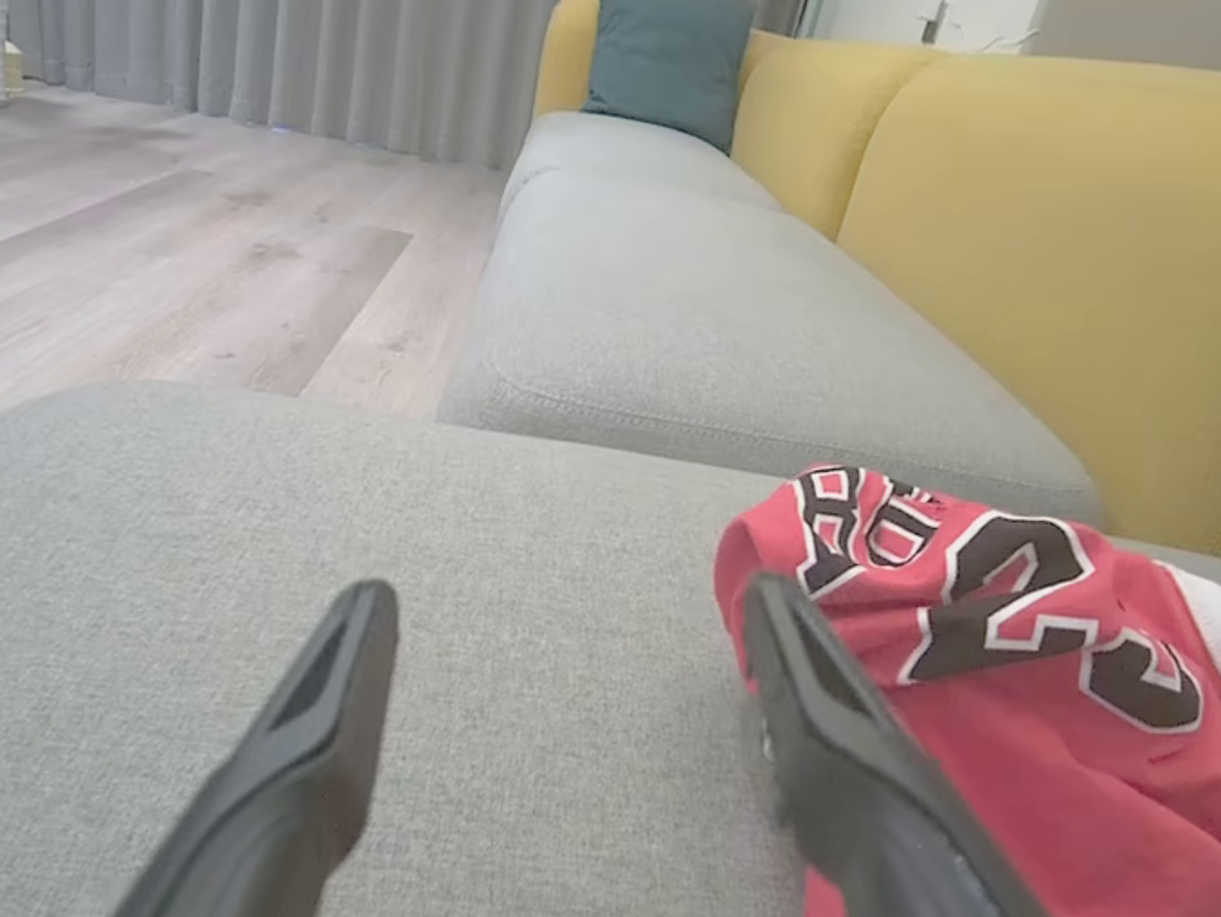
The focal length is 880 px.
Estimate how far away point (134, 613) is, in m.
0.307
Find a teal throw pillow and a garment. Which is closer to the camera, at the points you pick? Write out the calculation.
Teal throw pillow: at (674, 27), depth ≈ 252.1 cm
Garment: at (1113, 699), depth ≈ 23.0 cm
Depths: 23.0 < 252.1
Closer: garment
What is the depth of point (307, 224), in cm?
227.9
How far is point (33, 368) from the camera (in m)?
1.275
